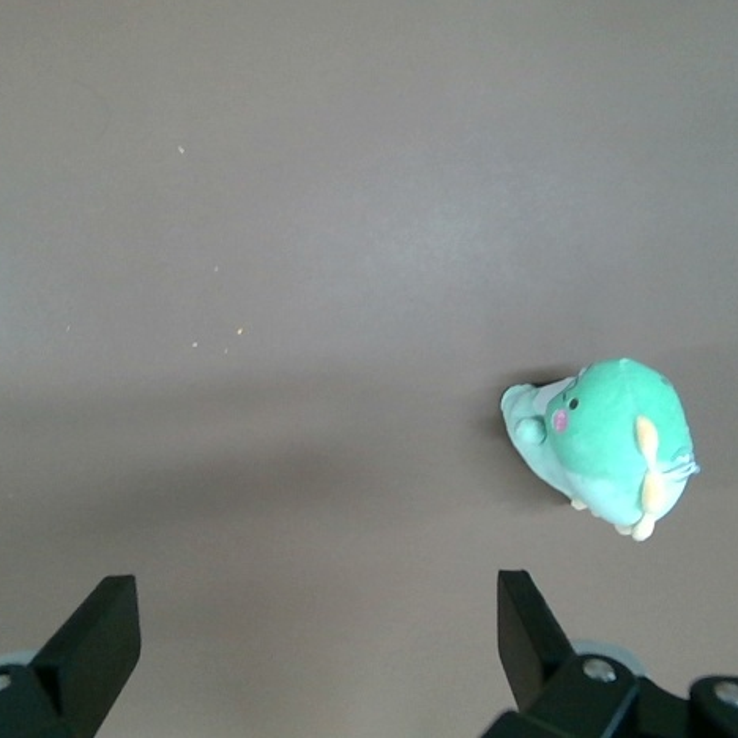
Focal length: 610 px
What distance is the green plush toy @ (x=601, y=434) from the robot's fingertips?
30.8 centimetres.

